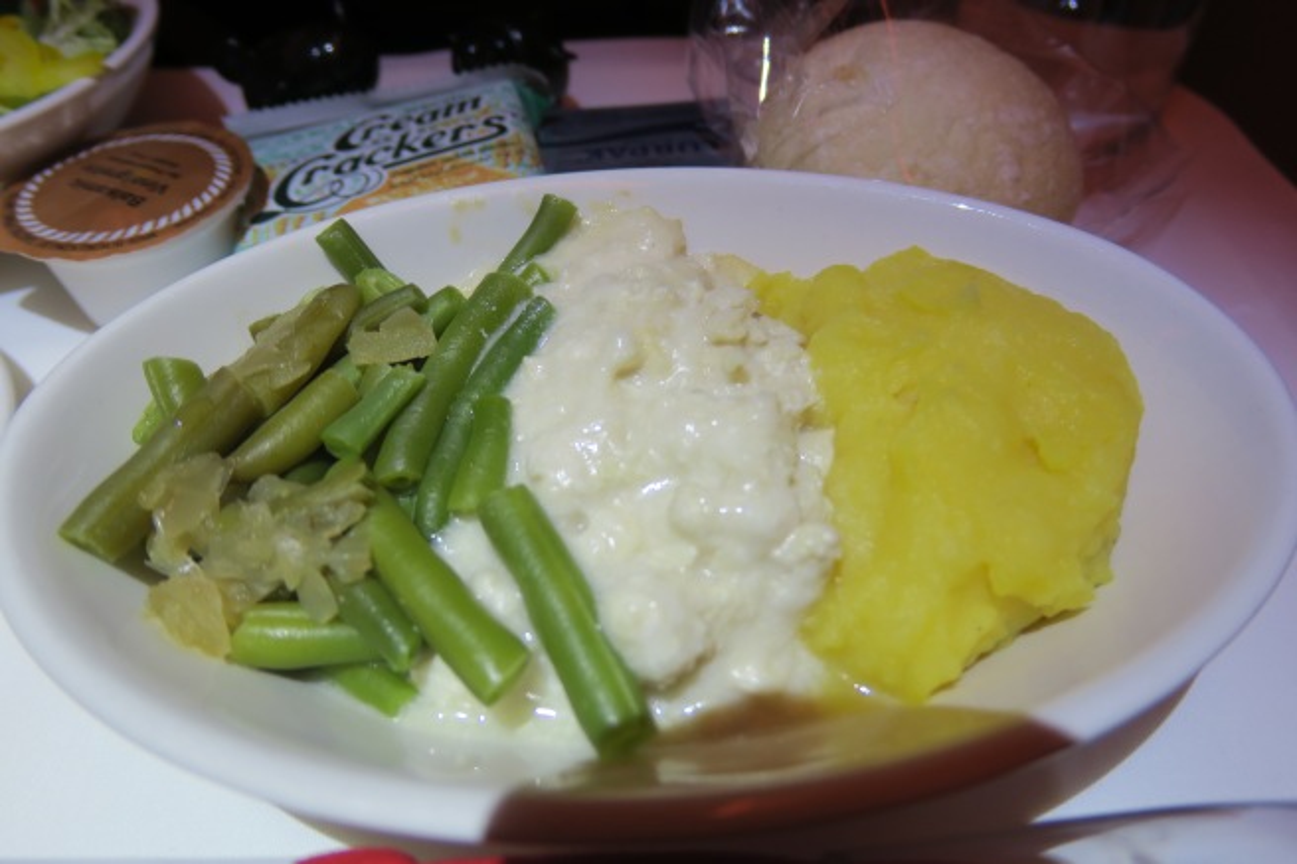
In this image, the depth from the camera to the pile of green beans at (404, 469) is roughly 0.19 meters.
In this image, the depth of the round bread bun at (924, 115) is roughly 0.27 meters.
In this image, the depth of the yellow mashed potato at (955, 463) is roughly 0.18 meters.
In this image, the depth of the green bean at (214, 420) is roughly 0.19 meters.
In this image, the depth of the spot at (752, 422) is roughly 0.18 meters.
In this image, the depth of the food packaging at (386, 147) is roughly 0.30 meters.
